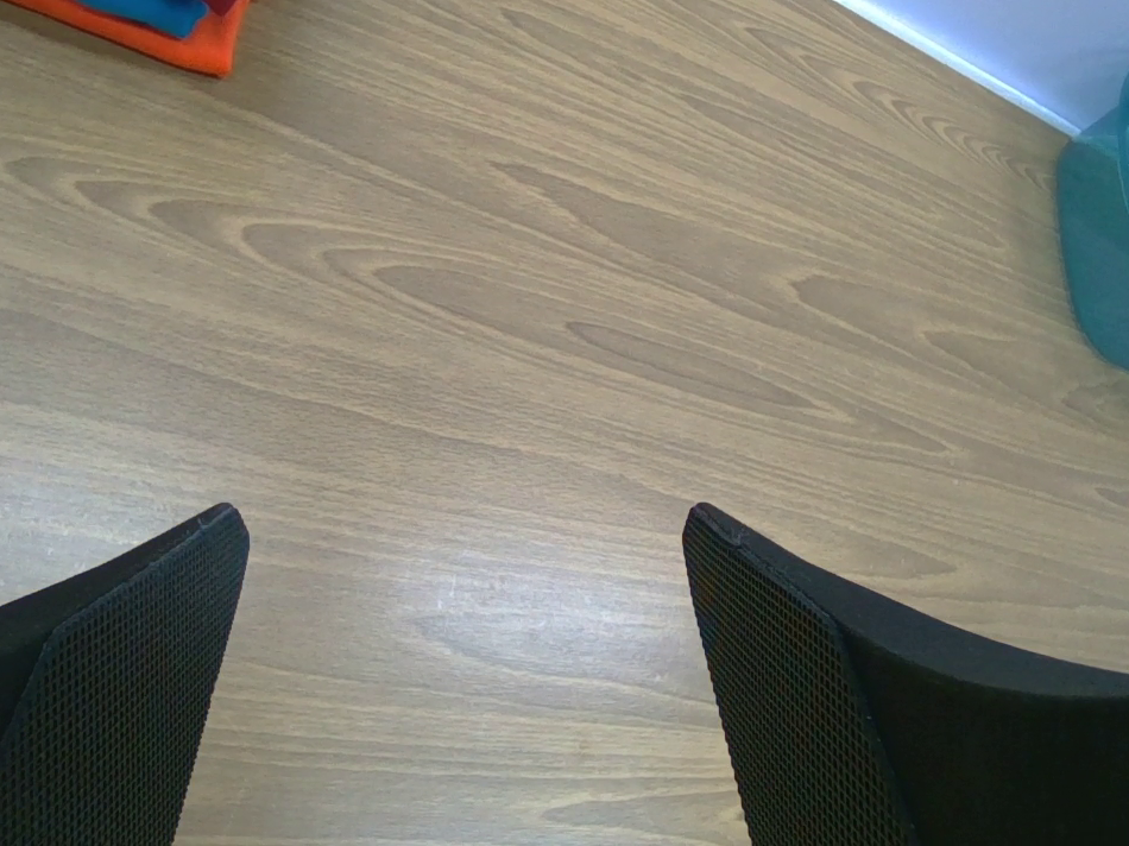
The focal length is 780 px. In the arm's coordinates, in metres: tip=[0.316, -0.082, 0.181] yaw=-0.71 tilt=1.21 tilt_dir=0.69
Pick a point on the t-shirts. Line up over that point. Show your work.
T-shirts: at (163, 40)
Where the gripper would land: (300, 598)
Offset right in the picture ≈ -0.075 m
Offset up in the picture ≈ 0.216 m
Picture right, in the arm's axes = (cos(yaw), sin(yaw)) = (cos(-0.71), sin(-0.71)) = (0.758, -0.652)
Picture up, in the arm's axes = (-sin(yaw), cos(yaw)) = (0.652, 0.758)
Move = offset right × picture right + offset up × picture up = -0.075 × (0.758, -0.652) + 0.216 × (0.652, 0.758) = (0.084, 0.213) m
New position = tip + move = (0.316, -0.082) + (0.084, 0.213) = (0.400, 0.131) m
Length of the move = √(0.084² + 0.213²) = 0.229 m
Lined up to begin with (within 0.02 m)? 0.229 ≥ 0.02, so no
